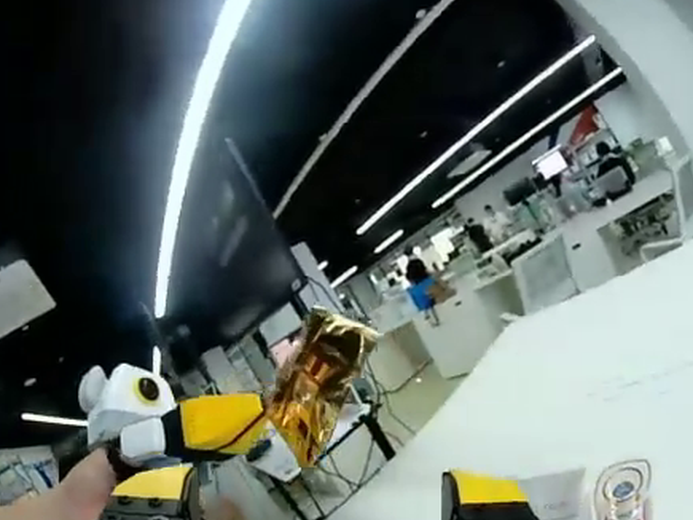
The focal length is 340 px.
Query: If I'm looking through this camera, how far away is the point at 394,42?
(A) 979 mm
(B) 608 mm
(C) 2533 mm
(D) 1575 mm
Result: (C) 2533 mm
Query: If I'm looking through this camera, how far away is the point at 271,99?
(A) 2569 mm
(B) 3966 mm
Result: (A) 2569 mm
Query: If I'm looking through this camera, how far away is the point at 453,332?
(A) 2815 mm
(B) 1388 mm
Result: (A) 2815 mm
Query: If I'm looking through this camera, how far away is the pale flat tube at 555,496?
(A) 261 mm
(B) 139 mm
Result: (B) 139 mm
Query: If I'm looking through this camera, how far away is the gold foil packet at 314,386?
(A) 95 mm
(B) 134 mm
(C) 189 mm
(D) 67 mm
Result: (B) 134 mm
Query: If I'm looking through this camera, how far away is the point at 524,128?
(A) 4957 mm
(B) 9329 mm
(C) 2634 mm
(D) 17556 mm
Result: (A) 4957 mm
